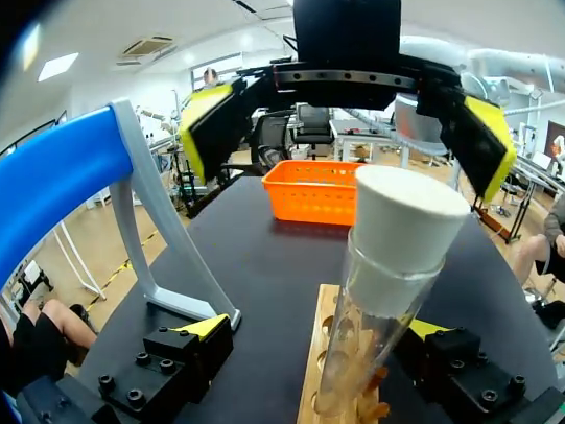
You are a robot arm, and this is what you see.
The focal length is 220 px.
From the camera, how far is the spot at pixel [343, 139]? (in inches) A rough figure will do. 61 in.
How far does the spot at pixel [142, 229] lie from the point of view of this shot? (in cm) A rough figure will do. 211 cm.
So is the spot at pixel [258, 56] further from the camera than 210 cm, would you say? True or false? True.
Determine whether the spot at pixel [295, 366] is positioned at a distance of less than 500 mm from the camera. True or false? True.
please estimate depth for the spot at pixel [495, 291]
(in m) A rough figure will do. 0.22 m.
